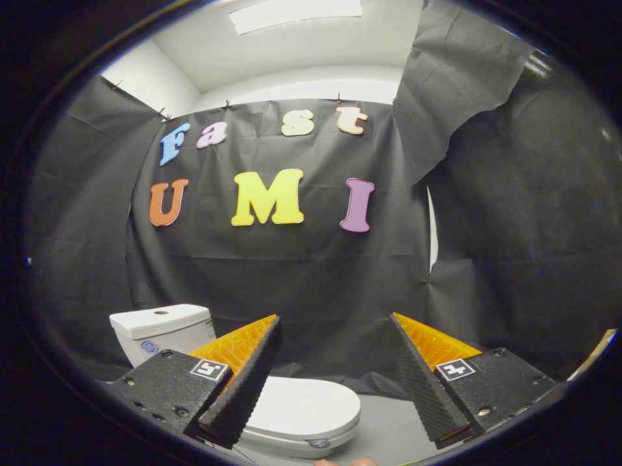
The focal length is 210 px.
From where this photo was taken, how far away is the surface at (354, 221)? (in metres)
1.048 metres
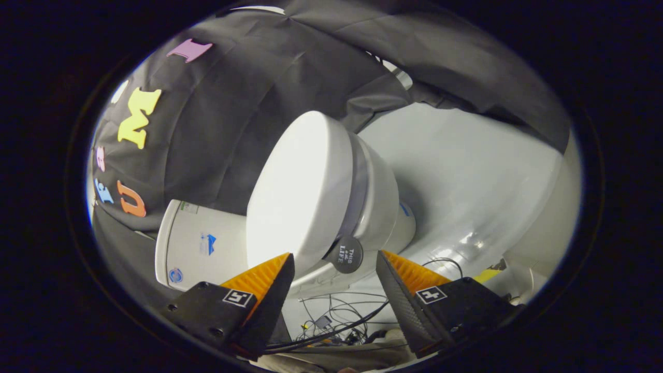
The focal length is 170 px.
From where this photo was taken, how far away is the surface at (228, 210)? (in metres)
1.040 metres
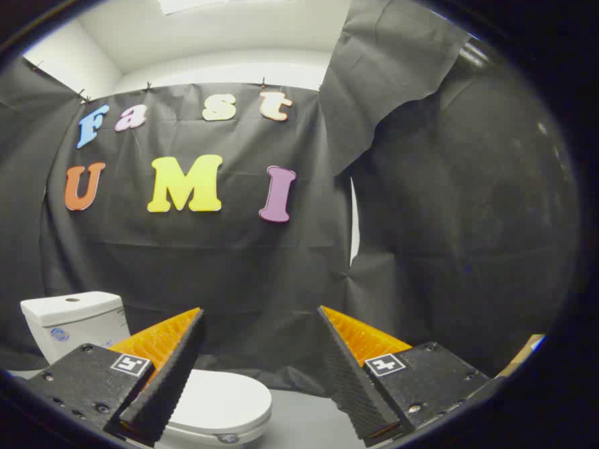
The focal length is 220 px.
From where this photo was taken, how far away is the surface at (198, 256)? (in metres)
0.978 metres
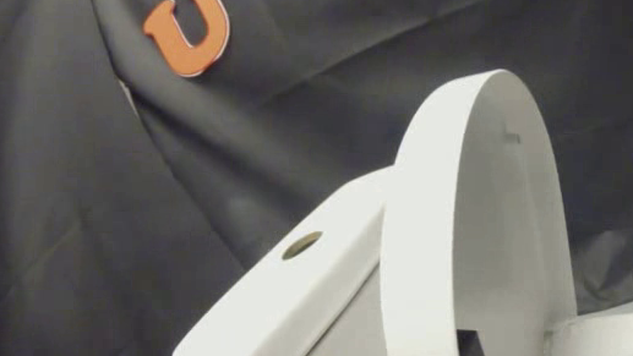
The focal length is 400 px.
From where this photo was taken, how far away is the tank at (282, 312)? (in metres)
0.263 metres
